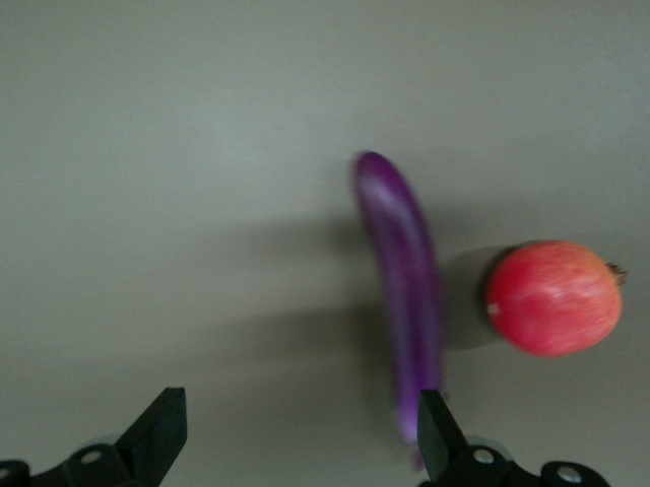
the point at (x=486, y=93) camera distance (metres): 0.277
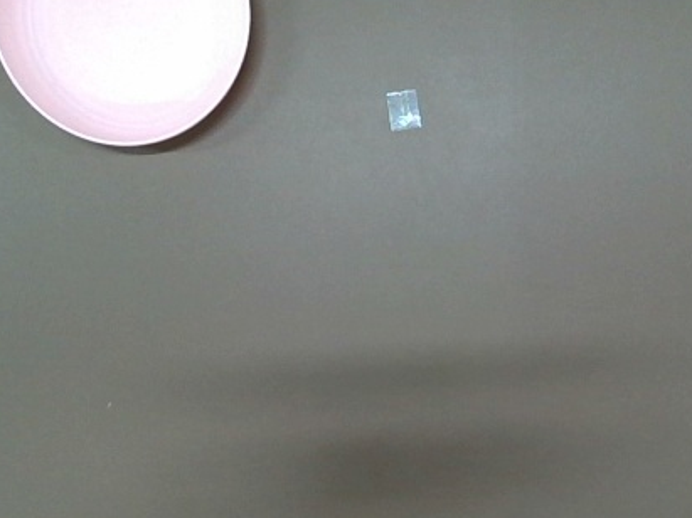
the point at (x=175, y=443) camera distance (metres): 0.569
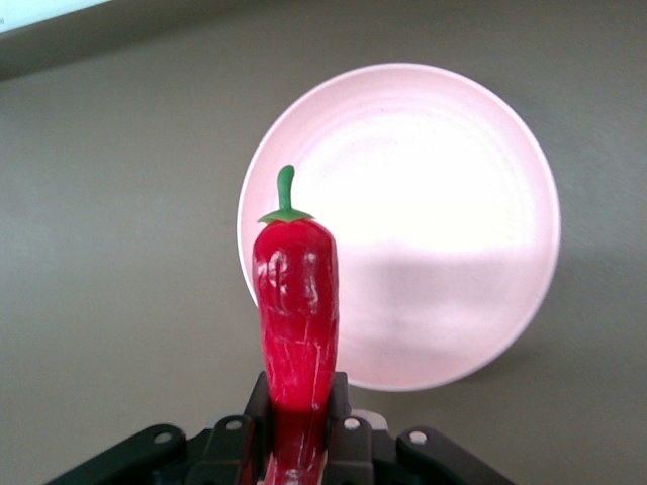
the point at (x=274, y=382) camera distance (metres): 0.129
